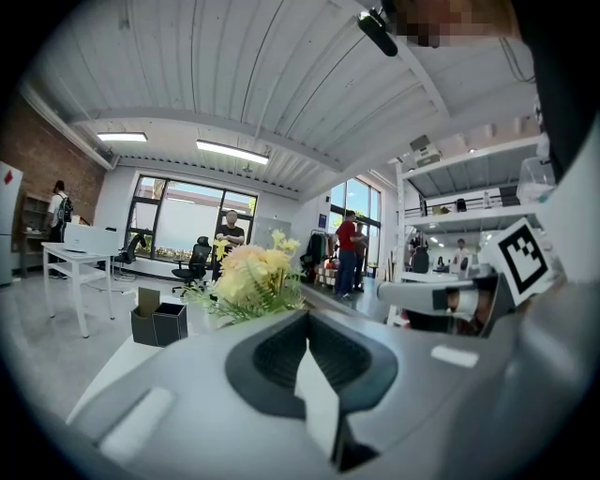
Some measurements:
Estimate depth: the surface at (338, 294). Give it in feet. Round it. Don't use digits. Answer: Nine feet
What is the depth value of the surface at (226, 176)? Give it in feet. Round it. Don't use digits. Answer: Ten feet
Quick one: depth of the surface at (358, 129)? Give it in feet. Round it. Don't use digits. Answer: Five feet
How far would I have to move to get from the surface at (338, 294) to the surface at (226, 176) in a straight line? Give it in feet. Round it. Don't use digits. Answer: Thirteen feet
